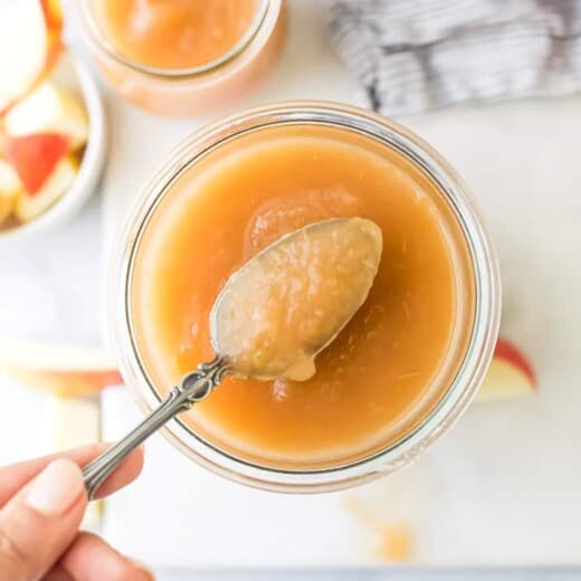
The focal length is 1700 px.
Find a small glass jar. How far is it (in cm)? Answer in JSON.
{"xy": [468, 279], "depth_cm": 44.4}
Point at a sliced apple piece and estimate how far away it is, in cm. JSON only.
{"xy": [49, 115], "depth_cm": 50.3}
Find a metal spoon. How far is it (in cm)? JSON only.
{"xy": [270, 318], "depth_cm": 41.6}
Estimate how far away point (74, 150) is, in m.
0.504
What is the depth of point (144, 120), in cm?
50.4
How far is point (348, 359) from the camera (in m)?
0.430
